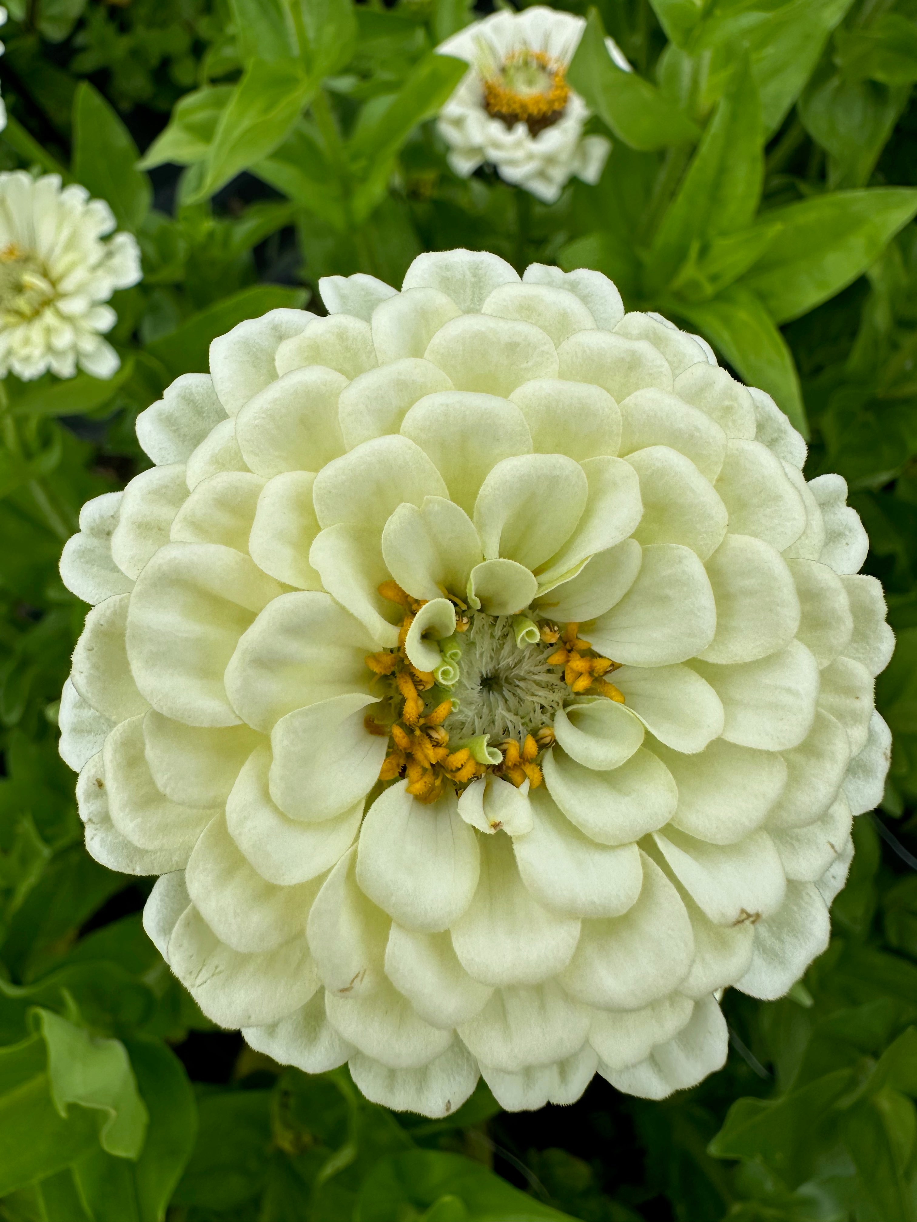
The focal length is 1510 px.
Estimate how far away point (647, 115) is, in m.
0.28
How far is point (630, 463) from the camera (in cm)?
20.8
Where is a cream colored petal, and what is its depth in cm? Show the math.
Location: (193, 628)
Opposite edges: (171, 716), (210, 545)
Apparent size = sqrt((210 - 171)^2 + (716 - 545)^2) = 175 px
Real size ≈ 2.3 cm
Depth = focal length * real size / apparent size = 1510 * 2.3 / 175 = 19.8 cm
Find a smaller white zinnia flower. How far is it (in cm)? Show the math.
Location: (523, 101)
Opposite edges: (504, 14), (545, 202)
Apparent size = sqrt((545 - 504)^2 + (202 - 14)^2) = 192 px
Real size ≈ 4.3 cm
Depth = focal length * real size / apparent size = 1510 * 4.3 / 192 = 33.8 cm
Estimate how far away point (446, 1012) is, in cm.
20.2
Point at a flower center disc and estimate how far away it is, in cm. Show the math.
Location: (527, 91)
Opposite edges: (484, 91), (569, 91)
Apparent size = 569 - 484 = 85 px
Real size ≈ 1.9 cm
Depth = focal length * real size / apparent size = 1510 * 1.9 / 85 = 33.8 cm
